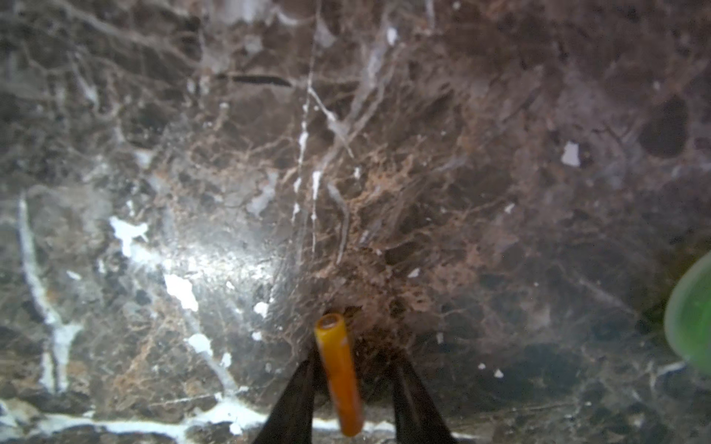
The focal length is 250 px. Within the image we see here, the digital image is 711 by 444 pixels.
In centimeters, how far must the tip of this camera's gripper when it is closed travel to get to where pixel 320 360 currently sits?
1.2

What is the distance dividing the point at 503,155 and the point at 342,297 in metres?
0.069

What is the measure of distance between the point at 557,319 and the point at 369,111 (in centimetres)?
9.9

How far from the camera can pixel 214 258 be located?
8.6 centimetres

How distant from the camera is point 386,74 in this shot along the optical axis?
0.242 feet

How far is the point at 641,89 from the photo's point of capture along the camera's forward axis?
76mm

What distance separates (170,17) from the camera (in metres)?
0.069

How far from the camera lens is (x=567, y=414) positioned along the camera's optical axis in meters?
0.104

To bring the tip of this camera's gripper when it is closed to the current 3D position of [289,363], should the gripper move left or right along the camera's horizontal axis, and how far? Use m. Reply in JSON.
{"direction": "left", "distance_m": 0.023}

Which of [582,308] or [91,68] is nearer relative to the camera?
[91,68]

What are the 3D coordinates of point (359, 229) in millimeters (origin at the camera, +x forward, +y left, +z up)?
(84, -2, 0)

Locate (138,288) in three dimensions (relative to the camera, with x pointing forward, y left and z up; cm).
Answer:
(8.7, 7.5, -1.9)

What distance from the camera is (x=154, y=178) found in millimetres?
79

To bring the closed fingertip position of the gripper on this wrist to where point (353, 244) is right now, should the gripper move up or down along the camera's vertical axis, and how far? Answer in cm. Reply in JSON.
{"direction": "up", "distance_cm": 4.6}

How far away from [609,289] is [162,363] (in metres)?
0.169

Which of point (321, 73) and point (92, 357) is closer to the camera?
point (321, 73)

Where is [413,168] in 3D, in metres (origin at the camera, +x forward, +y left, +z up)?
(0.080, -0.020, 0.018)

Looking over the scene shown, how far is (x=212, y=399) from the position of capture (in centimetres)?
9.9

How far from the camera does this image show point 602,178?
0.268 ft

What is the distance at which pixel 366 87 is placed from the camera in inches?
2.93

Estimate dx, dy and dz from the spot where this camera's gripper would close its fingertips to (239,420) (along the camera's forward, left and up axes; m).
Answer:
(0.007, 0.045, -0.022)

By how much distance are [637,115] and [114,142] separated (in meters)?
0.162

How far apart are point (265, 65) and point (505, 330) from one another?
0.118 meters
